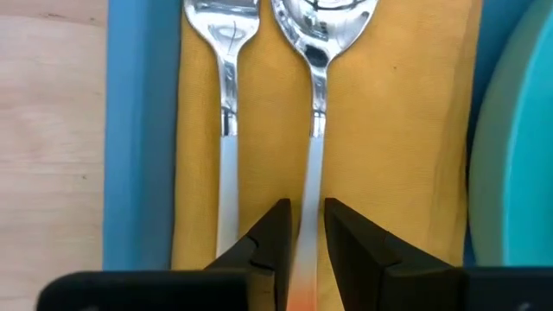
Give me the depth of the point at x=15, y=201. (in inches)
Its depth is about 3 in.
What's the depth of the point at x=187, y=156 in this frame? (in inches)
Estimated at 4 in.
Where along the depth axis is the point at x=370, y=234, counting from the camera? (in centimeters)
Roughly 7 cm from the viewpoint.
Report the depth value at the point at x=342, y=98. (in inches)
Looks like 4 in.
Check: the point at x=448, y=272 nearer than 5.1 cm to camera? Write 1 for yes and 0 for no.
1
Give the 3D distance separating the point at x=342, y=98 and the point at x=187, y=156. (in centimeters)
Approximately 6 cm.
